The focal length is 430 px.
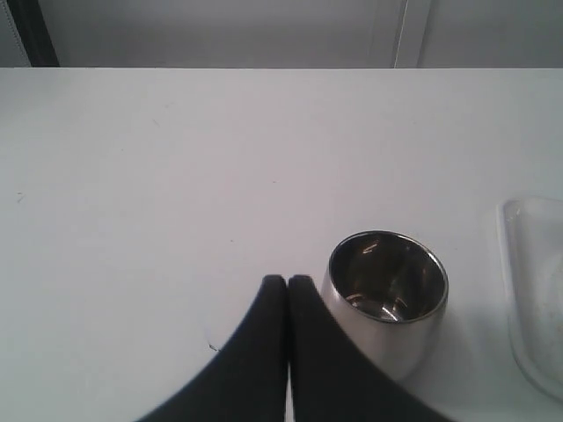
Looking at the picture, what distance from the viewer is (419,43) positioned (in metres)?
1.01

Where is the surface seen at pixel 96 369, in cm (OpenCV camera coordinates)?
(-11.5, 11.2, 27.4)

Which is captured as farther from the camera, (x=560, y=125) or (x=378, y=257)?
(x=560, y=125)

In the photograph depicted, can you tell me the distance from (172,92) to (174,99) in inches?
0.88

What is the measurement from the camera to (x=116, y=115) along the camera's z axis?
1.770ft

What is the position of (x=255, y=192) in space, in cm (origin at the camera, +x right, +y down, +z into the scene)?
(-2.4, 0.1, 41.7)

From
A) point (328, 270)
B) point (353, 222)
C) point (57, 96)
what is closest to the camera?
point (328, 270)

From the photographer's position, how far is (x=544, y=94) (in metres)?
0.59

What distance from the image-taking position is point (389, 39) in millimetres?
1010

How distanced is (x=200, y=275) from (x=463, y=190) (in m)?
0.26

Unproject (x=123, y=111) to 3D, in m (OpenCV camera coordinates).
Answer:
(-0.198, -0.102, 0.550)

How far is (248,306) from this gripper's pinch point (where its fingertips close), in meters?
0.20

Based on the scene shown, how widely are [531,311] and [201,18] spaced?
32.71 inches

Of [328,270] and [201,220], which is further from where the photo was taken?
[201,220]

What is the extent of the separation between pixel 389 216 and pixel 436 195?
6.0 centimetres

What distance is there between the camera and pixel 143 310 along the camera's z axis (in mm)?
309

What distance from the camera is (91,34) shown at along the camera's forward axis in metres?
0.91

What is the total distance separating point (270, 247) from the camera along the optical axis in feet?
1.18

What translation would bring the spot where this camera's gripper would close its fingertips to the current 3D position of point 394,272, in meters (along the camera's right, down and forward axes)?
(0.073, 0.020, 0.162)

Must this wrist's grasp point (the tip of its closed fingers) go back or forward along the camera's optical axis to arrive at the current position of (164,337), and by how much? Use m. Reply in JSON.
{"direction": "forward", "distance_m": 0.173}

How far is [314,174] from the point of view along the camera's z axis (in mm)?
443

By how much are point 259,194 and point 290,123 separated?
14.5 cm

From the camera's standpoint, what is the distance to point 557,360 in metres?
0.28

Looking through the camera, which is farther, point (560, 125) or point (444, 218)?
point (560, 125)

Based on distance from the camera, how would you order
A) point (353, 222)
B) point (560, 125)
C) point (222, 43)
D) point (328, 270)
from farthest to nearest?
point (222, 43)
point (560, 125)
point (353, 222)
point (328, 270)

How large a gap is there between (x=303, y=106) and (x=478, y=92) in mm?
244

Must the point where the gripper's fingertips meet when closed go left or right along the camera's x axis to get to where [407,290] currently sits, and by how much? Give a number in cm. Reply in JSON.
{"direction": "right", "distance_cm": 8.0}
